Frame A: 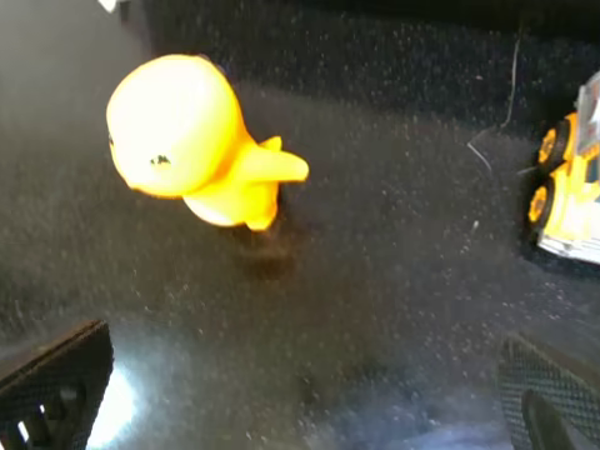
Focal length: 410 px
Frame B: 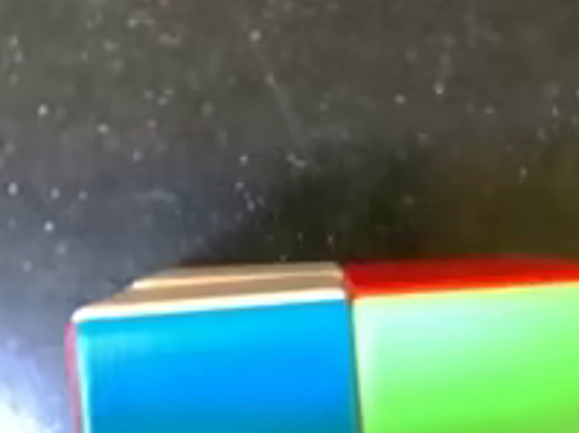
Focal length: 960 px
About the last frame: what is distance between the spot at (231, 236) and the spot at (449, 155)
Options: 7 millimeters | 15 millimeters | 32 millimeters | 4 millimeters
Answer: 32 millimeters
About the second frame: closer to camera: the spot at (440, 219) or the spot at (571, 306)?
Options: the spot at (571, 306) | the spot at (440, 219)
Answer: the spot at (571, 306)
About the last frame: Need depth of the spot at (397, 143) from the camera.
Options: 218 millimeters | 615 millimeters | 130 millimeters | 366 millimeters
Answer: 130 millimeters
